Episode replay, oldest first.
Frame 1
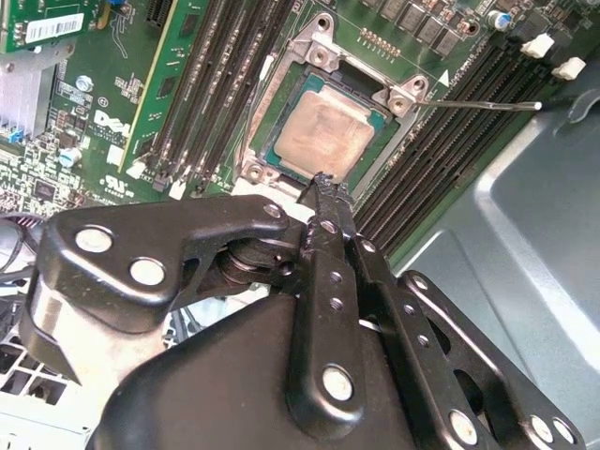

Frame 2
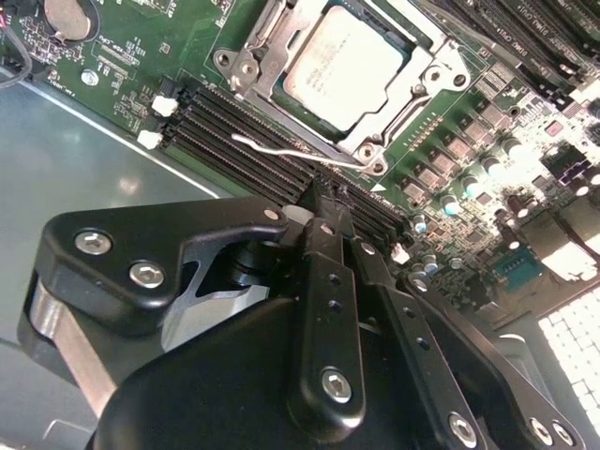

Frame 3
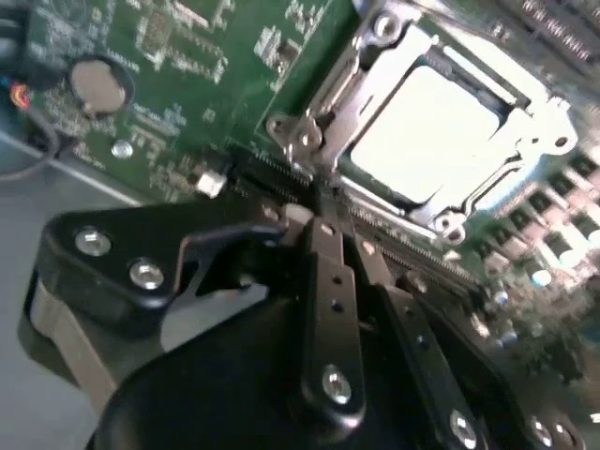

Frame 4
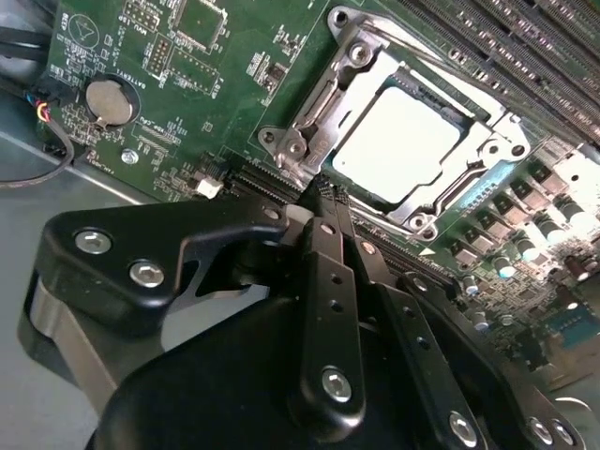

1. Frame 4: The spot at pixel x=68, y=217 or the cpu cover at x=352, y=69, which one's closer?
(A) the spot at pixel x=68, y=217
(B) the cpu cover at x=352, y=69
A
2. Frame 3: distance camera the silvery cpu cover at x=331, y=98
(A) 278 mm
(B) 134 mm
B
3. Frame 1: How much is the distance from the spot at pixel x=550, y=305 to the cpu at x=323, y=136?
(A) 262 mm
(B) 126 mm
B
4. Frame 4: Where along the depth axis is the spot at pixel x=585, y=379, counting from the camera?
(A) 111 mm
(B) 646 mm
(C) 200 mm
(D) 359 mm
C
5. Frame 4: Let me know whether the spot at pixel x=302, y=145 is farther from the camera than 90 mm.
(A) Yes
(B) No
A
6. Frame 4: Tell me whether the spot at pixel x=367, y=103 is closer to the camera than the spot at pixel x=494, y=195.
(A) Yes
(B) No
A
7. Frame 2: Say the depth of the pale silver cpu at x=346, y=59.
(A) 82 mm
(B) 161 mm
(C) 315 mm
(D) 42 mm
B
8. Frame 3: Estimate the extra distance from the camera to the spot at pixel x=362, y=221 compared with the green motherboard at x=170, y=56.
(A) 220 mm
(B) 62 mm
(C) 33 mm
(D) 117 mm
C
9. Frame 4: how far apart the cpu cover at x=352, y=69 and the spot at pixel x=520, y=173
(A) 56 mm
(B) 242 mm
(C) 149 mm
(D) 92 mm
D
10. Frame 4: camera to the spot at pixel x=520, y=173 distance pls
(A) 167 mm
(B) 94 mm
A
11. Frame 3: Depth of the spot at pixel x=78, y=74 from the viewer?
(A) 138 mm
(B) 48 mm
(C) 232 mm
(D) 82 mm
A
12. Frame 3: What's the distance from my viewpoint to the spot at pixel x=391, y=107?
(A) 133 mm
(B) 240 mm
A
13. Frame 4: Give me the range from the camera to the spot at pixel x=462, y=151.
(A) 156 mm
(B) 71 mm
A
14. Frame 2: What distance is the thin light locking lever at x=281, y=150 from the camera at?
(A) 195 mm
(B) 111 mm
A
